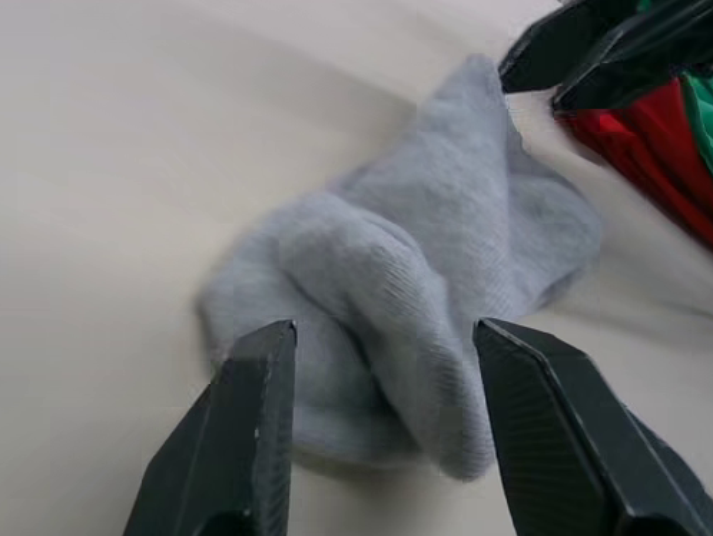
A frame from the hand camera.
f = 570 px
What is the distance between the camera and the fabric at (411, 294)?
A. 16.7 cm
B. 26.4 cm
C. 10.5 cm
C.
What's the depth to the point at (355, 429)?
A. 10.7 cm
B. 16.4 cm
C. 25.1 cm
A.
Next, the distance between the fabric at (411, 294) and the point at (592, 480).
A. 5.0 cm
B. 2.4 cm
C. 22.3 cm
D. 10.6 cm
A.
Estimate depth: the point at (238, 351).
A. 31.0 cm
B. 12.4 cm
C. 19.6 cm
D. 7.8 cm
D.
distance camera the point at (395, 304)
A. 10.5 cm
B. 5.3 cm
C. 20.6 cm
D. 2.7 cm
A.
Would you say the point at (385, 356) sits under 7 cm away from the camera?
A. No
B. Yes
A.
